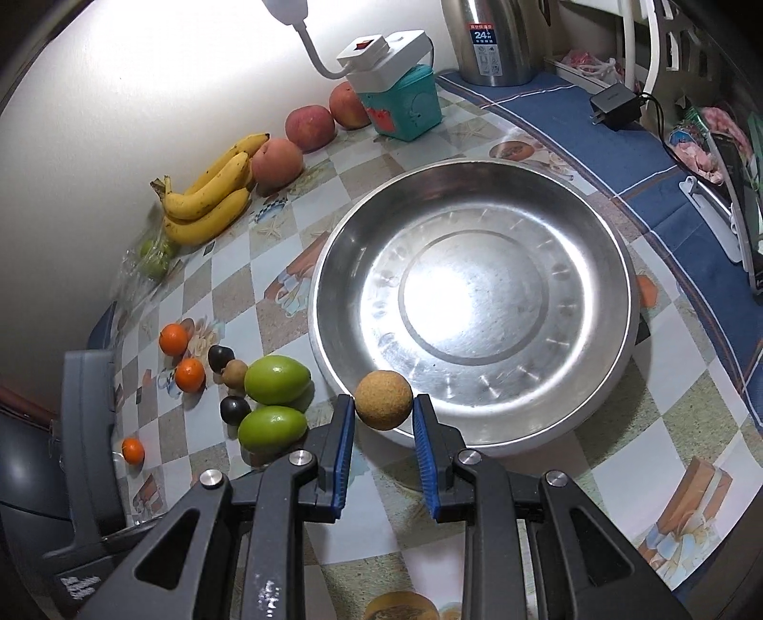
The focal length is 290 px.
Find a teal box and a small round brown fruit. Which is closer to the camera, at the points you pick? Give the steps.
Teal box: pixel (406, 108), depth: about 26.0 cm
Small round brown fruit: pixel (384, 399), depth: about 11.0 cm
Depths: 11.0 < 26.0
Closer: small round brown fruit
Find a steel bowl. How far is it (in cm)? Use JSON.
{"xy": [595, 381], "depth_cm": 13.0}
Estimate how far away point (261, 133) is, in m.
0.341
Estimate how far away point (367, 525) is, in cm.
16.5
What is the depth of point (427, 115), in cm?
28.3
